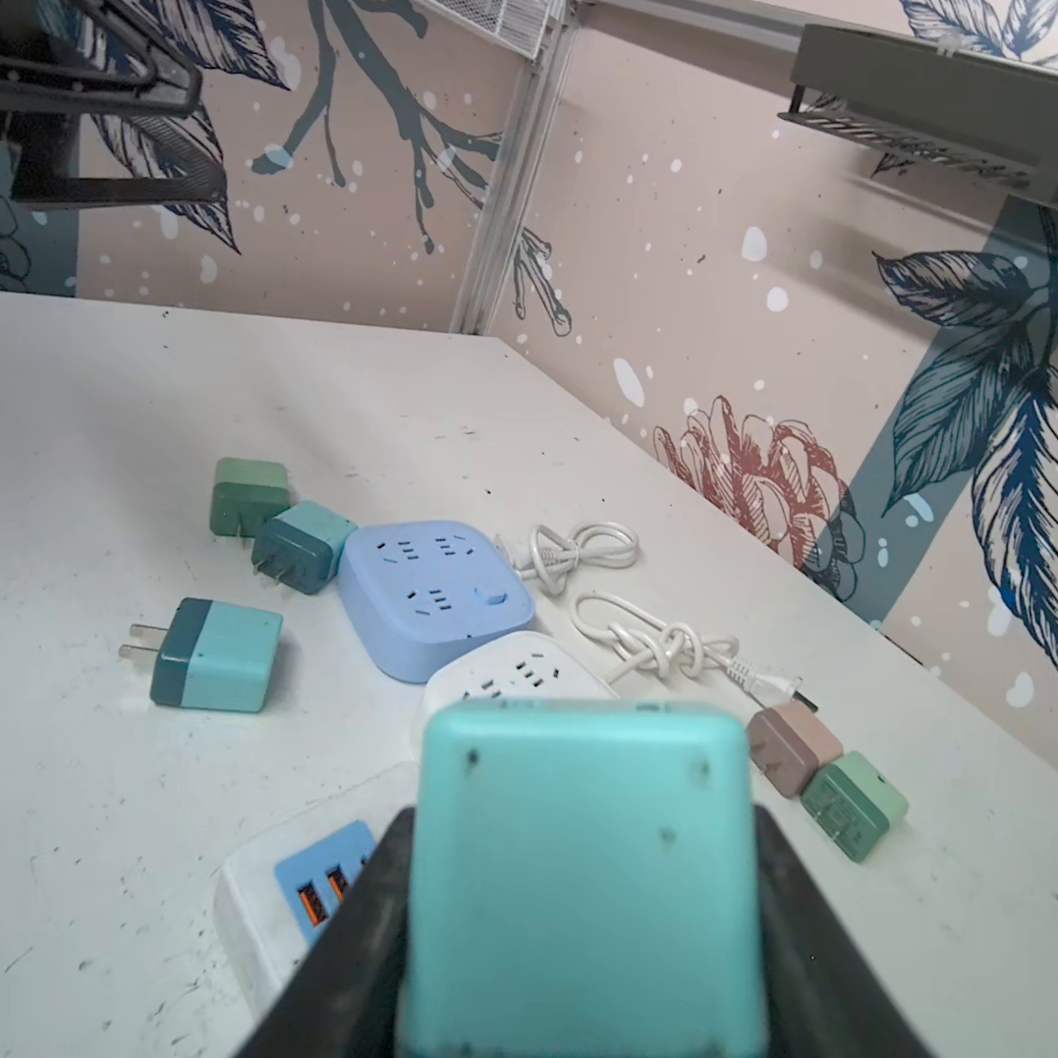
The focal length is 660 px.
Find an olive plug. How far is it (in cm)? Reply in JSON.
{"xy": [250, 494], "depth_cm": 38.9}
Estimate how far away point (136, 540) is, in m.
0.363
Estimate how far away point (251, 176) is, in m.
0.684
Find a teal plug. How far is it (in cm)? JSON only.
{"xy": [580, 860], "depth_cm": 7.4}
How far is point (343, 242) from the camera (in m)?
0.783
